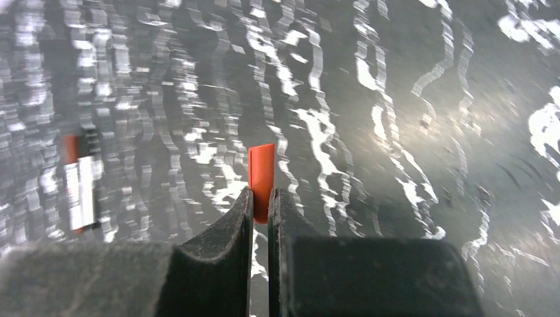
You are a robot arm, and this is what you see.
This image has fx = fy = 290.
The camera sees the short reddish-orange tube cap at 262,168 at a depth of 14.1 cm.
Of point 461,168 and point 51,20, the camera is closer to point 461,168.
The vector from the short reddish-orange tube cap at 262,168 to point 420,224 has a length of 14.6 cm.
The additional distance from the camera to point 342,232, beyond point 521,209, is 5.4 cm.
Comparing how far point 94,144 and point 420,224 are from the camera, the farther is point 94,144.
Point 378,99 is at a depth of 23.3 cm.
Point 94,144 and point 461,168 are 44.0 cm apart.
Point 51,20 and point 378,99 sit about 52.8 cm from each other.
